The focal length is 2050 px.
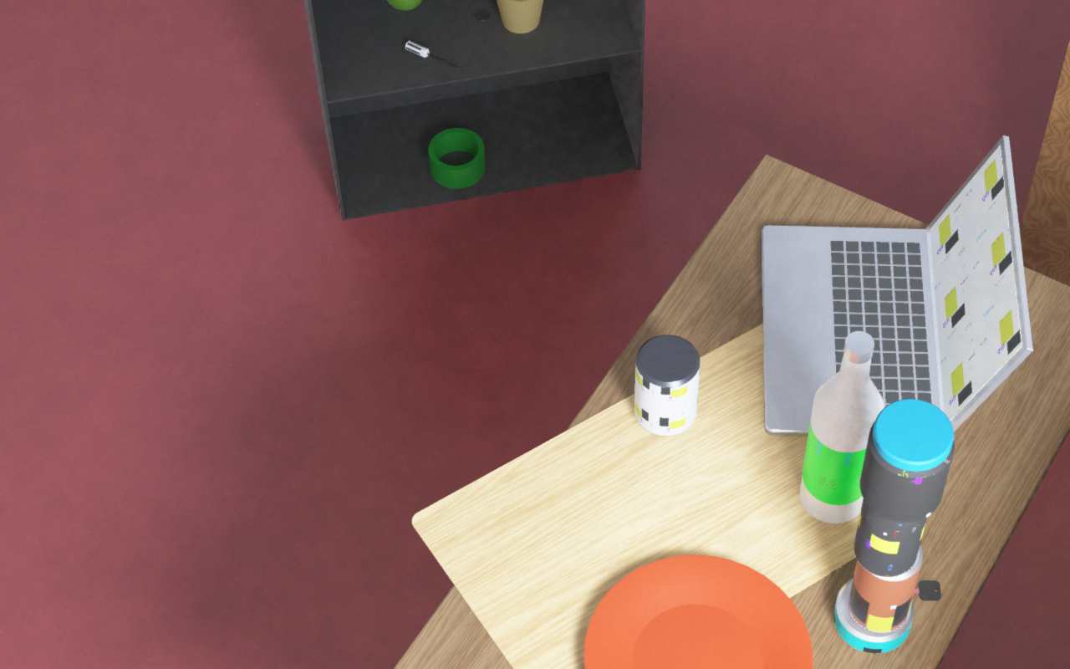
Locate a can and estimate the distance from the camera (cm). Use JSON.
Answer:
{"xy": [666, 385], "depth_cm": 233.5}

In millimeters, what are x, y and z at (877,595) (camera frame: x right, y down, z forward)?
(361, 276, 2161)

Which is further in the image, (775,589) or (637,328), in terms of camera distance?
(637,328)

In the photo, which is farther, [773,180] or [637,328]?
[637,328]

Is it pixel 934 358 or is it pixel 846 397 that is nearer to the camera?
pixel 846 397

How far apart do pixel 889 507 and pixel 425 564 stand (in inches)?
47.37

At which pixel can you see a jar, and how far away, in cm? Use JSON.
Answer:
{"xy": [907, 461], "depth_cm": 194.0}

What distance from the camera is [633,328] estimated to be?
3327 mm

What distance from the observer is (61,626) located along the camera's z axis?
3031 millimetres

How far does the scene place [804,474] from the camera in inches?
91.39

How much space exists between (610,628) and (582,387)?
1.031m

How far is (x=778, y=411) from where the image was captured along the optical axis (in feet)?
7.957

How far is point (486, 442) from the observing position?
10.511ft

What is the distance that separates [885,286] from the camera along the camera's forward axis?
252.9 cm

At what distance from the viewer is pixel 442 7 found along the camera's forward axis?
3352 millimetres

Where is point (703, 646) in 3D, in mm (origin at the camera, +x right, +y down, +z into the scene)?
(185, 343, 2254)

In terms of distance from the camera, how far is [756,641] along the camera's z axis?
2256mm

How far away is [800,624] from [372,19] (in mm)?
1481

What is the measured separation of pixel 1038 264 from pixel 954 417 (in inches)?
37.24
